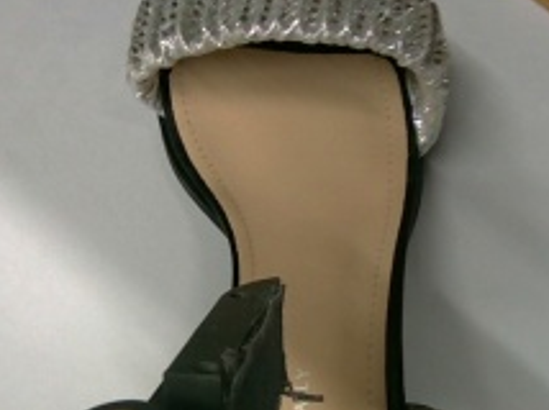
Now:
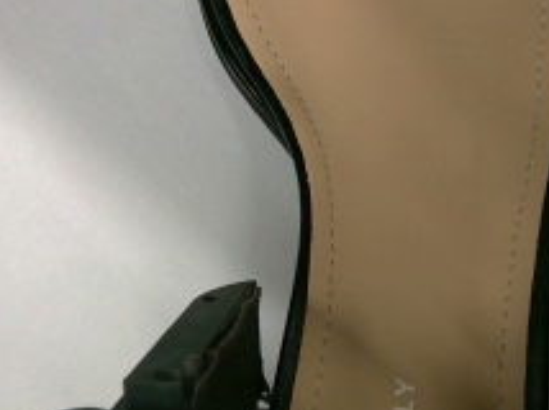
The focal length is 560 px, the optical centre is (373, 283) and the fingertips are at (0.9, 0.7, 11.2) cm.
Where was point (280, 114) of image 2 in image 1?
[216, 204]
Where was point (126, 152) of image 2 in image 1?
[110, 246]
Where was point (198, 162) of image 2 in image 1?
[162, 249]
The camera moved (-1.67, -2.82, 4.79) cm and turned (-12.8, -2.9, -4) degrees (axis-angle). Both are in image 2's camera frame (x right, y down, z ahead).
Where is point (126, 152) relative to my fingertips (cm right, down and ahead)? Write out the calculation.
Match in image 1: (110, 246)
Lens distortion: small
Without the rotation = (110, 246) rotated by (12.8, 2.9, 4) degrees = (141, 101)
Disparity in y = 101 - 152 = -51 px
Pixels from centre = 101 - 283 = -182 px
Depth = (focal length * move down - pixels from centre * move ahead) / disparity = (560 * (-2.82) - (-182) * 4.79) / (-51) = (-1579.2 - (-871.78)) / (-51) = -707.42 / (-51) = 13.9 cm
Right of the camera = (x - centre x) * depth / focal length = (126 - 373) * 13.9 / 560 = -6.1 cm
Down from the camera = (y - centre y) * depth / focal length = (152 - 283) * 13.9 / 560 = -3.3 cm
From the fingertips = (right, down, depth) - fingertips = (-6.1, -3.3, 13.9) - (0.9, 0.7, 11.2) = (-7.0, -4.0, 2.7) cm
If I closed now, would that point be between the fingertips? no
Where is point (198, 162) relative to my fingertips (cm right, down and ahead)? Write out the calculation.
Match in image 1: (162, 249)
Lens distortion: small
Without the rotation = (162, 249) rotated by (12.8, 2.9, 4) degrees = (193, 107)
Disparity in y = 107 - 162 = -55 px
Pixels from centre = 107 - 283 = -176 px
Depth = (focal length * move down - pixels from centre * move ahead) / disparity = (560 * (-2.82) - (-176) * 4.79) / (-55) = (-1579.2 - (-843.04)) / (-55) = -736.16 / (-55) = 13.4 cm
Right of the camera = (x - centre x) * depth / focal length = (198 - 373) * 13.4 / 560 = -4.2 cm
Down from the camera = (y - centre y) * depth / focal length = (162 - 283) * 13.4 / 560 = -2.9 cm
From the fingertips = (right, down, depth) - fingertips = (-4.2, -2.9, 13.4) - (0.9, 0.7, 11.2) = (-5.1, -3.6, 2.2) cm
If I closed now, would that point be between the fingertips? no
